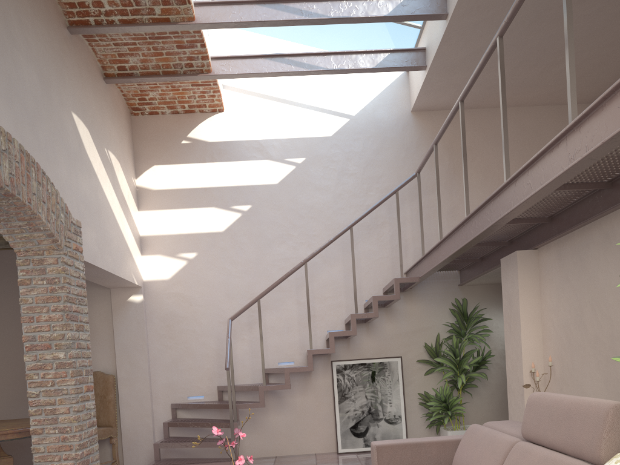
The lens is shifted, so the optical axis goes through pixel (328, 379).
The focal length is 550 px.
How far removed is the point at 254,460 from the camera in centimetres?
682

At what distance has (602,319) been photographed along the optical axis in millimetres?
3797

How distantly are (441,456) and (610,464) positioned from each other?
1.73 m

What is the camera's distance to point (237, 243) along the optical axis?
692 centimetres

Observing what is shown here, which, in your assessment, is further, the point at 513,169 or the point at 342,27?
the point at 513,169

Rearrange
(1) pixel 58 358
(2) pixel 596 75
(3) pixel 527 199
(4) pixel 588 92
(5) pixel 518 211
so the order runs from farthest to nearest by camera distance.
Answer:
(4) pixel 588 92 → (2) pixel 596 75 → (1) pixel 58 358 → (5) pixel 518 211 → (3) pixel 527 199

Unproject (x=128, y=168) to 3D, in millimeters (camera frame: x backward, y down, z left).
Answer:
(-6537, -2508, 2389)

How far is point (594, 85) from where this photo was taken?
21.5ft

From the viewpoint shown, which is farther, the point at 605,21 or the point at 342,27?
the point at 342,27

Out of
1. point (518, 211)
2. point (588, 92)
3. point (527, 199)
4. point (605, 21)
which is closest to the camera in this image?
point (527, 199)

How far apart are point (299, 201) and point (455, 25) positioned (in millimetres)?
2595

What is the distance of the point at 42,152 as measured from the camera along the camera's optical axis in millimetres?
4324

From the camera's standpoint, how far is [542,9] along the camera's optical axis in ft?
16.5

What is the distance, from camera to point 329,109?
6912 millimetres

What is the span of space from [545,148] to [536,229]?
193 cm

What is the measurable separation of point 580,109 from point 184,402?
6299 mm

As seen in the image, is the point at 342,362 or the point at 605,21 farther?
the point at 342,362

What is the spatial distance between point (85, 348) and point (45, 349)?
0.36 metres

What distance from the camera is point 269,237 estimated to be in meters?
6.93

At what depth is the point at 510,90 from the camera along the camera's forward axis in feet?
21.5

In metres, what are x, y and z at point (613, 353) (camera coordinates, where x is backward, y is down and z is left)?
(-3.69, -0.17, -1.91)

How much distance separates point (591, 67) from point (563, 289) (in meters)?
3.49

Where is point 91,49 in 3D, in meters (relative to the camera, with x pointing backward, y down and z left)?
(-5.54, -3.33, 2.39)
